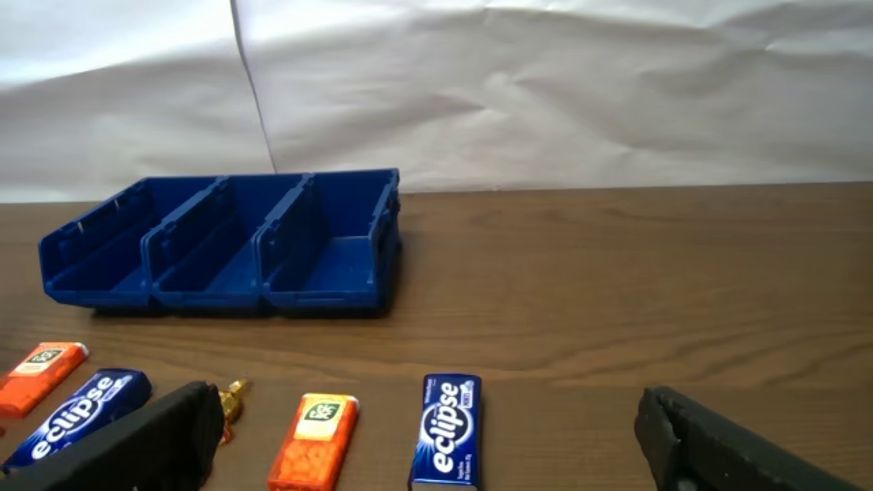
If the hand keeps moving straight where it points, how far until the fingertips are level with the blue mint box at (450,428) (inches)?

3.9 in

How much should the hand move in the plane at right angles to the fingers to point right at the blue mint box at (450,428) (inches)?

Right by 0.3 in, down by 5.2 in

Shift needed to aim at the orange translucent candy box at (307,464), excluding any forward motion (inches)?

Left by 2.9 in, down by 6.1 in

